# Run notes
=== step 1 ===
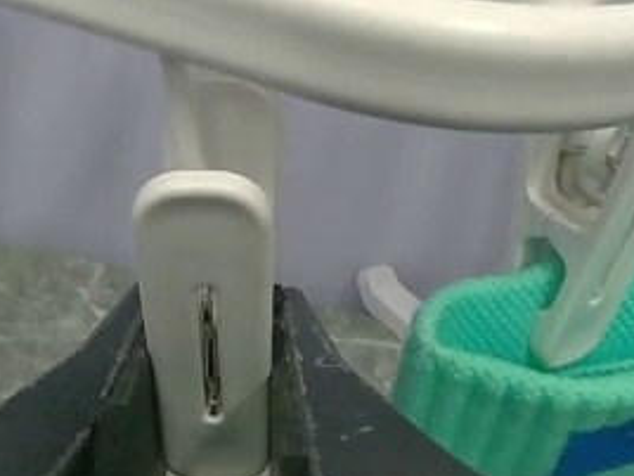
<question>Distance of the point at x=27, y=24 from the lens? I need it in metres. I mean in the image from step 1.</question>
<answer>0.689 m</answer>
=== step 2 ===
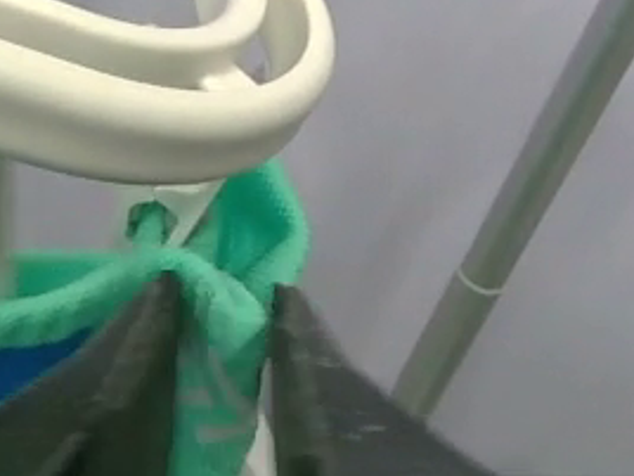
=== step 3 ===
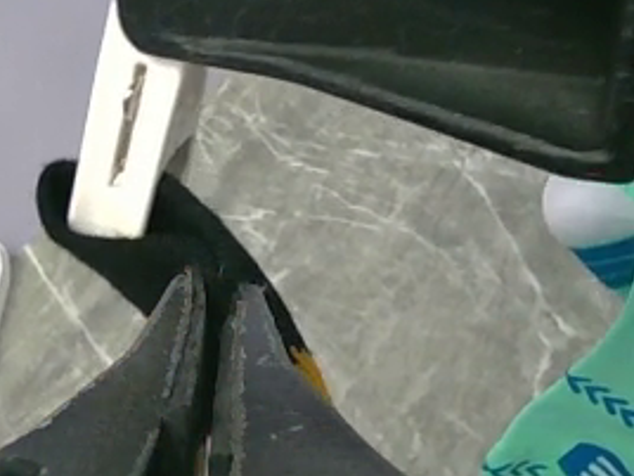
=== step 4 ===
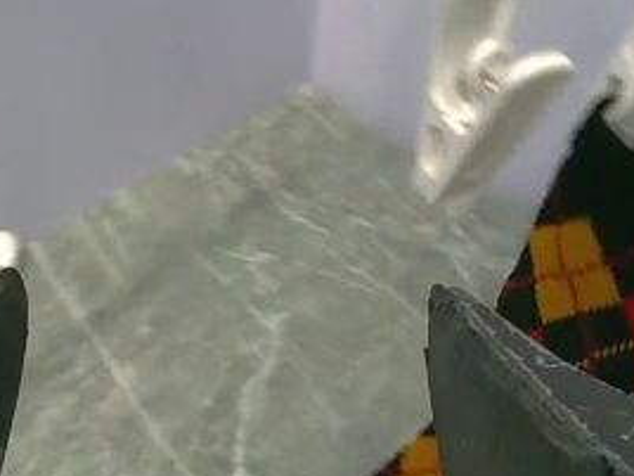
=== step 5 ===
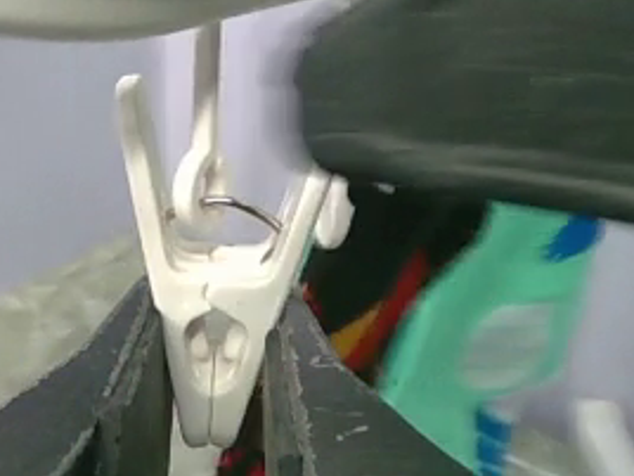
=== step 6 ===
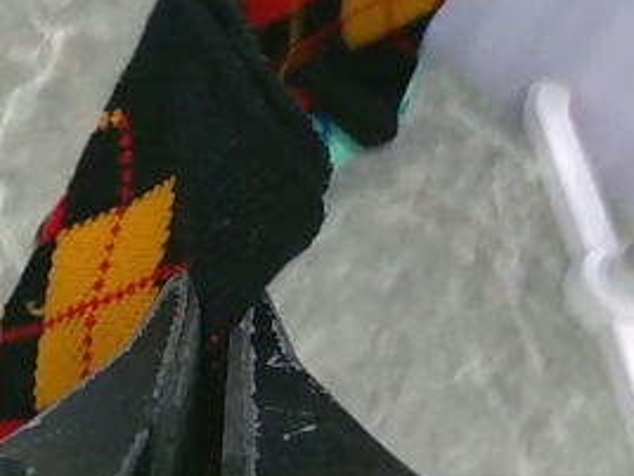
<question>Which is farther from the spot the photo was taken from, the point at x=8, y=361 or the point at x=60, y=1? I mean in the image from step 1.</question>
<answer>the point at x=8, y=361</answer>
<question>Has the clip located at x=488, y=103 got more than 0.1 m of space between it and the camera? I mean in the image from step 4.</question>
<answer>yes</answer>
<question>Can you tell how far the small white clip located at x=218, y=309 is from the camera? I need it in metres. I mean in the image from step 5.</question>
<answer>0.123 m</answer>
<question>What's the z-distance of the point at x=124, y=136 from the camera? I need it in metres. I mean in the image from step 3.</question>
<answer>0.149 m</answer>
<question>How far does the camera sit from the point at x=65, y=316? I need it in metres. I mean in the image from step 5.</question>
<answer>0.762 m</answer>
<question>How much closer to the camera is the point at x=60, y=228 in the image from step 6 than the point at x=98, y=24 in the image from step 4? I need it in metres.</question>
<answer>0.519 m</answer>
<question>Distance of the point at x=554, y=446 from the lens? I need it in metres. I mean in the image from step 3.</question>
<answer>0.460 m</answer>
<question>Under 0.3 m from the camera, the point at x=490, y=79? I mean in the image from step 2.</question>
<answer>no</answer>
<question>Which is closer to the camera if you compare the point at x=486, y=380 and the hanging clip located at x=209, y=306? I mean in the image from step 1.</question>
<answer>the hanging clip located at x=209, y=306</answer>
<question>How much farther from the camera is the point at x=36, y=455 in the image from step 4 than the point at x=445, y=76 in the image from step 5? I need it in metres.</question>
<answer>0.517 m</answer>
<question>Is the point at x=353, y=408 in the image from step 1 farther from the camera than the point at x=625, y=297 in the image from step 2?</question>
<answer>no</answer>
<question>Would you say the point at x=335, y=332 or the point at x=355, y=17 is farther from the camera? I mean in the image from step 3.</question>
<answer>the point at x=335, y=332</answer>
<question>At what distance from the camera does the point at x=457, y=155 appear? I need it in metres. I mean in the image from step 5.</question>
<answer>0.080 m</answer>
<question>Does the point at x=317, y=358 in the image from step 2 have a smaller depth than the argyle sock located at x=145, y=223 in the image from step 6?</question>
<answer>yes</answer>
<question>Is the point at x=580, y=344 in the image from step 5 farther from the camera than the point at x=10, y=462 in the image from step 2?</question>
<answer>yes</answer>
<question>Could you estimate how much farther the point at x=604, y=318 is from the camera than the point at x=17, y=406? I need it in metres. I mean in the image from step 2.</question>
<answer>0.505 m</answer>
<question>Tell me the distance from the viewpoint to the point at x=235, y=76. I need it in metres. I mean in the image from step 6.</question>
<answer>0.142 m</answer>
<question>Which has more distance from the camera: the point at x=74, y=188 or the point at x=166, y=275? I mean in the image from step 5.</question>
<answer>the point at x=74, y=188</answer>
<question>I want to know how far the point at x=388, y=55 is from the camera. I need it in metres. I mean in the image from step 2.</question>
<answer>0.551 m</answer>
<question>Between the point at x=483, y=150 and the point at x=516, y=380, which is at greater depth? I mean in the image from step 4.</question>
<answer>the point at x=483, y=150</answer>
